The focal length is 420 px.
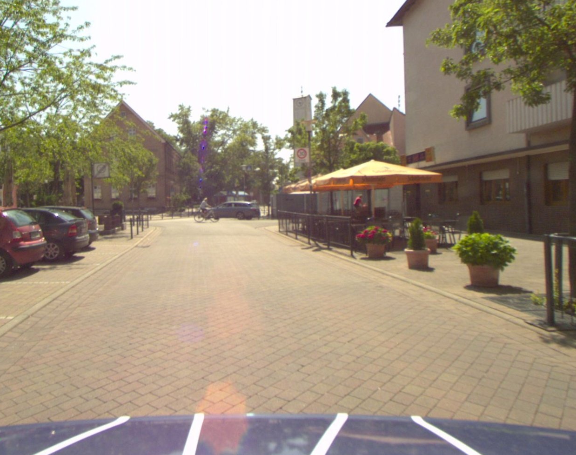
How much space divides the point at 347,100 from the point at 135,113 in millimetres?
39546

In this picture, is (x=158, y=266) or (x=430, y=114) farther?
(x=430, y=114)

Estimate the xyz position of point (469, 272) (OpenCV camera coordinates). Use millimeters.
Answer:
(2774, 699, 7619)

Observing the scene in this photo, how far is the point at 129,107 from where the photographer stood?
5360cm

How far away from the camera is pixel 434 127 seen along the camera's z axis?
23361 millimetres

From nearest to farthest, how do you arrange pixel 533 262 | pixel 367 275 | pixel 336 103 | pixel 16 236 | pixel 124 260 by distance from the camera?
pixel 16 236
pixel 367 275
pixel 533 262
pixel 124 260
pixel 336 103

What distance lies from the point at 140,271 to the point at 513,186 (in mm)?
13895

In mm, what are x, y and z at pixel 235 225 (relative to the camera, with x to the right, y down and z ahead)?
(-3350, -128, 25269)

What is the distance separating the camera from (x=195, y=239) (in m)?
17.8

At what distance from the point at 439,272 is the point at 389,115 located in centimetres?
5302

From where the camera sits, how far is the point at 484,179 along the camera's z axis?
762 inches

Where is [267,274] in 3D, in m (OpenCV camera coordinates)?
(-0.53, 1.00, 9.19)

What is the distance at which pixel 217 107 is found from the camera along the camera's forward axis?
5772 centimetres

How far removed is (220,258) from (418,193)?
17.2m

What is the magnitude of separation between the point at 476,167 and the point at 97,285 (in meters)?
16.7

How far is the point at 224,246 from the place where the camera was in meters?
14.8

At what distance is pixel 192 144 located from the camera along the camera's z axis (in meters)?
58.4

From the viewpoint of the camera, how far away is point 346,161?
934 inches

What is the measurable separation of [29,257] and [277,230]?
47.5ft

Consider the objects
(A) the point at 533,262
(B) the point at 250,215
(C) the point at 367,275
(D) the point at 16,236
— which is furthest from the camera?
(B) the point at 250,215

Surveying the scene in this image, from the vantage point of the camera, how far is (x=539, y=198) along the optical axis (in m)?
16.0

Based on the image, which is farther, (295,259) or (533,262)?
(295,259)

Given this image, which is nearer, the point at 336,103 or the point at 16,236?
the point at 16,236
